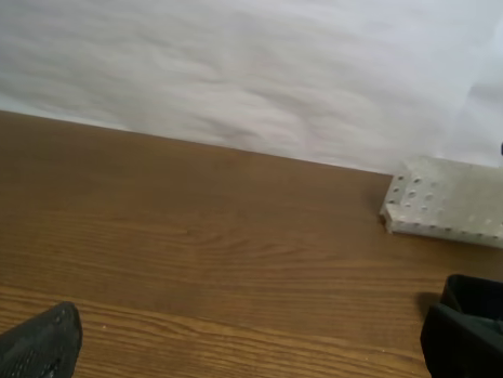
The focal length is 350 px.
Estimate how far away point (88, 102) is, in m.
0.597
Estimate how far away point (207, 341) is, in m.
0.289
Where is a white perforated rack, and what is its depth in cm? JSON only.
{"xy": [454, 200], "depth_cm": 44.7}
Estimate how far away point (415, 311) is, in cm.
35.1
